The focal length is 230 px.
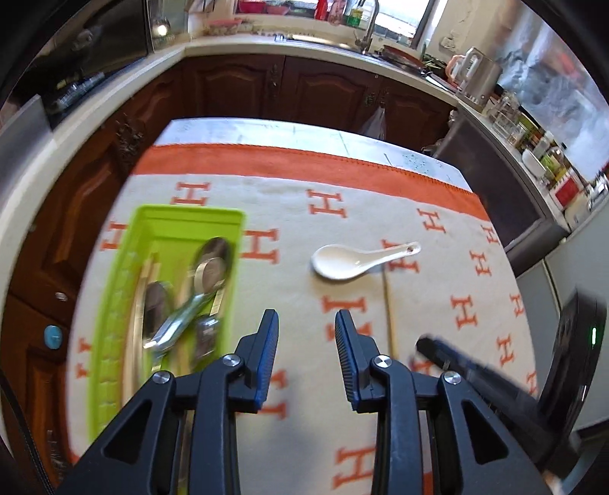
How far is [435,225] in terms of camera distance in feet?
1.059

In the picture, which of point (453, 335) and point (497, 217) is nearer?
point (453, 335)

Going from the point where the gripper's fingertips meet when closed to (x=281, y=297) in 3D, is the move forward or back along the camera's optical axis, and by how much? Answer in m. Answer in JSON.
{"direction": "forward", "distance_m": 0.093}

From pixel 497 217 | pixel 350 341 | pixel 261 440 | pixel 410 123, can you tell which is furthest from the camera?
pixel 410 123

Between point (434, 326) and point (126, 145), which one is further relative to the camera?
point (126, 145)

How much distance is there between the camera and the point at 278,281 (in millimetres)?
231

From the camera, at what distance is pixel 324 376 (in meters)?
0.192

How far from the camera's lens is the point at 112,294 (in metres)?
0.151

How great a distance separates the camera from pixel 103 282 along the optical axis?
185mm

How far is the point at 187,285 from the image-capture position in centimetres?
20.1

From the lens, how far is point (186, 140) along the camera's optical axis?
324 mm

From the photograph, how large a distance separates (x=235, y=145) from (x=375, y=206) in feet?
0.767

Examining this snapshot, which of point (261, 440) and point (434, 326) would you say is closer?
point (261, 440)

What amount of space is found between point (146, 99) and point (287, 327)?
2.101 ft

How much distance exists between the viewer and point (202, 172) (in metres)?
0.287

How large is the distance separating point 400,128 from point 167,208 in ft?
3.192

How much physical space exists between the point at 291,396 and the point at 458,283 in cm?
26.3

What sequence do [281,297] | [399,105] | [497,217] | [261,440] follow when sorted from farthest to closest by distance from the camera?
[399,105] > [497,217] > [281,297] > [261,440]

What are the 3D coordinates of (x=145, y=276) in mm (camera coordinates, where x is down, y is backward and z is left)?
(19, -196, 157)

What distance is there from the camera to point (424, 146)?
903 millimetres

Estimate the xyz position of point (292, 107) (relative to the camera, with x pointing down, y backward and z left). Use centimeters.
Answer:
(-55.8, -74.0, 3.7)

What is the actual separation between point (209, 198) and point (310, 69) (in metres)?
0.686

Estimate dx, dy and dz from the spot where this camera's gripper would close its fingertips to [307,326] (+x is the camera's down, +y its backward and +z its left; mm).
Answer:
(29, -83, -5)

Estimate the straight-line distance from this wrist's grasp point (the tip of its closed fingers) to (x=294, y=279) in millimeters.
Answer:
105

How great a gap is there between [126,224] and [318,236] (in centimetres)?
23.9

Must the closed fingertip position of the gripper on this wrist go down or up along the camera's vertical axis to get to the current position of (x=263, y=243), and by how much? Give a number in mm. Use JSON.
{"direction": "up", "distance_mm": 50}

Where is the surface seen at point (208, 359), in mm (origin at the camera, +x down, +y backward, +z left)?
(85, -171, 80)
